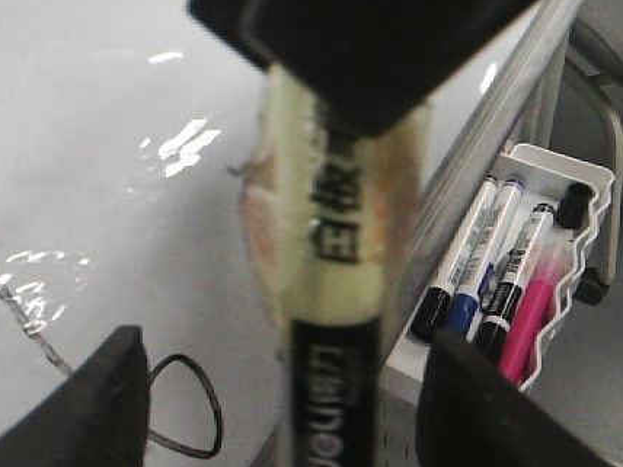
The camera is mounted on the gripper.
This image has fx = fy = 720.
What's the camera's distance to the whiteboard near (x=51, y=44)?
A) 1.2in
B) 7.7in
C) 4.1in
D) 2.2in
B) 7.7in
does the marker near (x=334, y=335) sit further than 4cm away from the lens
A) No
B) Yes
B) Yes
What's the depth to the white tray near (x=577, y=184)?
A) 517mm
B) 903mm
A) 517mm
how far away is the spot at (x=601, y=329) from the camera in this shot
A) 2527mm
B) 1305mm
B) 1305mm
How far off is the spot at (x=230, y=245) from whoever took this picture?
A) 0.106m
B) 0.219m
B) 0.219m
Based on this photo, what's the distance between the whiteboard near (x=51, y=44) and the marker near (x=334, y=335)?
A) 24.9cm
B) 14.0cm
B) 14.0cm
